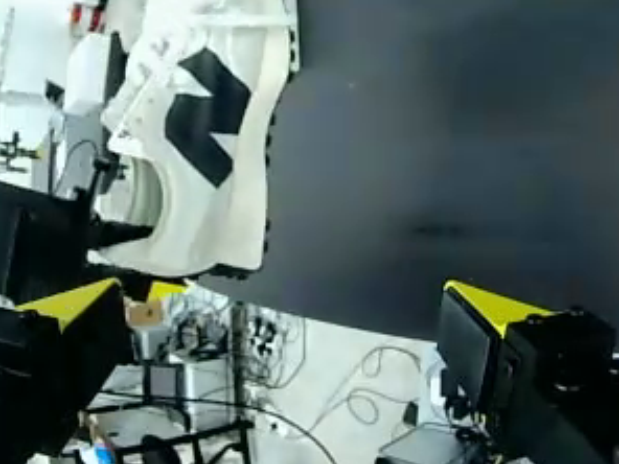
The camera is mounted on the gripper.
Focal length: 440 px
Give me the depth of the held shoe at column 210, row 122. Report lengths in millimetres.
305 millimetres, roughly.
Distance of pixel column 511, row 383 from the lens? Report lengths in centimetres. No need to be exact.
8 centimetres, roughly.
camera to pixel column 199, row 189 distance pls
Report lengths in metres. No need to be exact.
Close to 0.31 metres.
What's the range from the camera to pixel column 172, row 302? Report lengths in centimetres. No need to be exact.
Pixel column 172, row 302 sits about 259 centimetres away.
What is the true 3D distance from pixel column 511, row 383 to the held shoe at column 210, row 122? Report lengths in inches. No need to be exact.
roughly 11 inches
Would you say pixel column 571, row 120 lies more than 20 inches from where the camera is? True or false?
False.
